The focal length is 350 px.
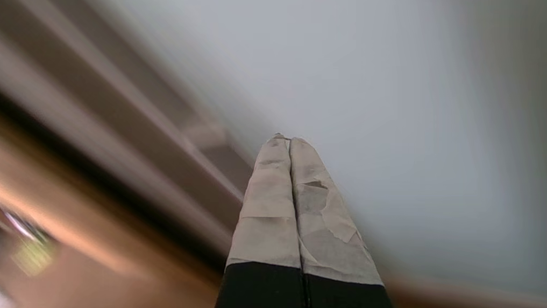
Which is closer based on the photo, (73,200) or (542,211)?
(542,211)

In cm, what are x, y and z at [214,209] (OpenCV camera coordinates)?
(-16.2, 15.3, 94.4)

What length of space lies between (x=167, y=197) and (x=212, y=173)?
14.2 cm

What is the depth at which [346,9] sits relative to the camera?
32.9 cm

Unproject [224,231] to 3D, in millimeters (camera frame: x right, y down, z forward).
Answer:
(-137, 215, 948)

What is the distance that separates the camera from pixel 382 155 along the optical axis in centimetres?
45.5

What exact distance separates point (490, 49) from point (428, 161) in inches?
6.31

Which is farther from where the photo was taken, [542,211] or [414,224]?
[414,224]

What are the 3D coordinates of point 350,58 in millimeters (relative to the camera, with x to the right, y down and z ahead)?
(79, -98, 366)

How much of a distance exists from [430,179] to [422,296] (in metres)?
0.400

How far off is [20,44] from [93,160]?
281mm

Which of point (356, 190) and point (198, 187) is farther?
point (198, 187)

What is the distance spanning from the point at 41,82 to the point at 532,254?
87.9 cm

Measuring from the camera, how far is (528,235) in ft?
1.484

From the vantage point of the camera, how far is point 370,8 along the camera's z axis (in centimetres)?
31.8

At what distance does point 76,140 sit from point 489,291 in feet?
2.837

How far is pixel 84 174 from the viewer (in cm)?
84.8

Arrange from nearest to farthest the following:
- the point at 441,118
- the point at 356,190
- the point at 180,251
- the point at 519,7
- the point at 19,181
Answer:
the point at 519,7 < the point at 441,118 < the point at 356,190 < the point at 19,181 < the point at 180,251

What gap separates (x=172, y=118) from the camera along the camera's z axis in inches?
33.59

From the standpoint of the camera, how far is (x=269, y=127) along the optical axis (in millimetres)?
510

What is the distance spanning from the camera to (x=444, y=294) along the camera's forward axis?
68.1cm

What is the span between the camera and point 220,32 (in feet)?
1.352

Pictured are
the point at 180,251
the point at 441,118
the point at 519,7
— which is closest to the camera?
the point at 519,7
